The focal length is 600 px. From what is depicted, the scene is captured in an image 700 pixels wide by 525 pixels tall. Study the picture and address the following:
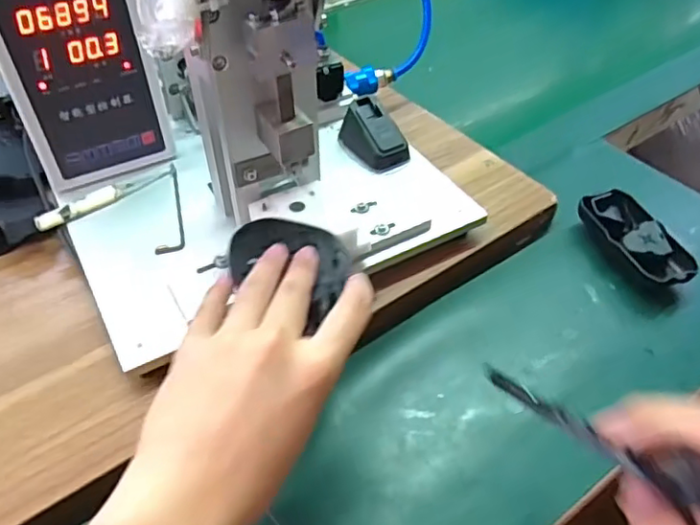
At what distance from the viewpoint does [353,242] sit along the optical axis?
0.433 meters

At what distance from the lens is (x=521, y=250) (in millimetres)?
541

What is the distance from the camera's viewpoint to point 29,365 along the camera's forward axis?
0.427 meters

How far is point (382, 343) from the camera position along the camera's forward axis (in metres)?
0.465

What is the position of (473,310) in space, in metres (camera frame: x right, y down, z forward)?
(0.101, 0.040, 0.494)

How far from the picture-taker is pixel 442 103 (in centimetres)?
133.3

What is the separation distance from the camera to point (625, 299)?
0.503 m

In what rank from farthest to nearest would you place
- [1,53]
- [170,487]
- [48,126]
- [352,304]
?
[48,126] → [1,53] → [352,304] → [170,487]

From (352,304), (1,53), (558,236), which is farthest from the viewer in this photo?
(558,236)

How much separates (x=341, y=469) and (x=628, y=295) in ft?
0.928

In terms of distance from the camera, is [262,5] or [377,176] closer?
[262,5]

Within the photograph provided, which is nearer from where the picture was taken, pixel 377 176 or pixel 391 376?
pixel 391 376

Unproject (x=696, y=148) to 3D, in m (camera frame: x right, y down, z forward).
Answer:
(0.702, -0.232, 1.220)

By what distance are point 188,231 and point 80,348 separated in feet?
0.388

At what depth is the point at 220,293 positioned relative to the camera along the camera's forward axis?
0.344 m

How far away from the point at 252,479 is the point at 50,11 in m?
0.362

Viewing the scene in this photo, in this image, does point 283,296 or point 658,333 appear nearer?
point 283,296

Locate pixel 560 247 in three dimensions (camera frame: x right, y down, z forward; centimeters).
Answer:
(19.0, -1.3, 54.5)

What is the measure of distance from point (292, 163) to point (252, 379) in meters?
0.181

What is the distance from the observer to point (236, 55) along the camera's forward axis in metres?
0.366

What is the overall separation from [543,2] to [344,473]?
1.112 meters

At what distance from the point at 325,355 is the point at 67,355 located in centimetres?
24.2

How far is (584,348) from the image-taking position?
466 millimetres
